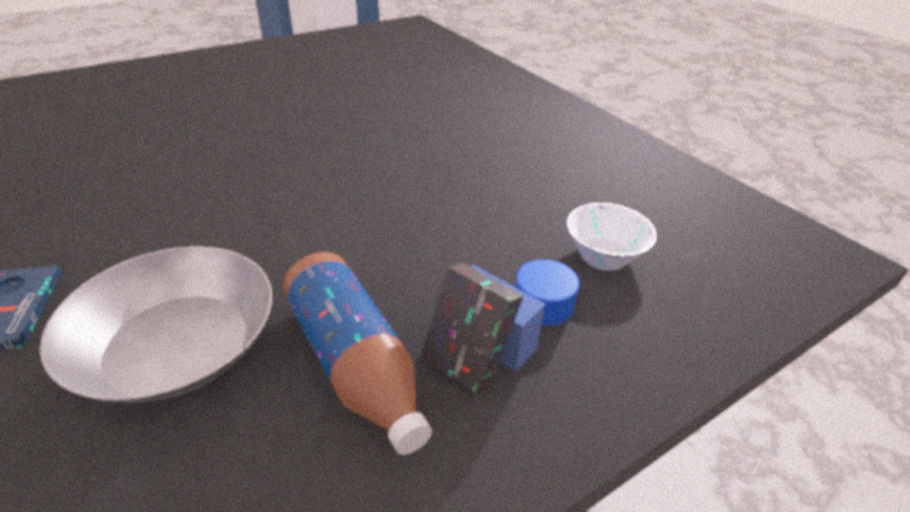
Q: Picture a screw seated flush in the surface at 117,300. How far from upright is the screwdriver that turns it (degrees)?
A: 51
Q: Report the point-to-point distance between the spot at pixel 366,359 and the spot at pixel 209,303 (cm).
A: 21.7
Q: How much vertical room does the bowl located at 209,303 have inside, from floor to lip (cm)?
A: 4.0
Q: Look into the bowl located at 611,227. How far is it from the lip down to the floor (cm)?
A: 3.6
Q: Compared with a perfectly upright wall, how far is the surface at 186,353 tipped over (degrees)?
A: 90
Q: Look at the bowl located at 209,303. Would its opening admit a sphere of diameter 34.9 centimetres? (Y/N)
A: N
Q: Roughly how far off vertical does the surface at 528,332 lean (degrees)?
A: 1
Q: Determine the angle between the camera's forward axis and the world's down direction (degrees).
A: 51
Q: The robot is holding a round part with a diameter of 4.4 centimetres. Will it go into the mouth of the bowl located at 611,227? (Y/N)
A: Y
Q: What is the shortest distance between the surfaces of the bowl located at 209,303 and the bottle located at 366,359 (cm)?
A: 1.3
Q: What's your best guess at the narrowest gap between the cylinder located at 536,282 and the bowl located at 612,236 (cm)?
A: 3.8
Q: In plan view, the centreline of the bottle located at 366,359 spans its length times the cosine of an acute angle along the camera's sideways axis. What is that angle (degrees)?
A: 59
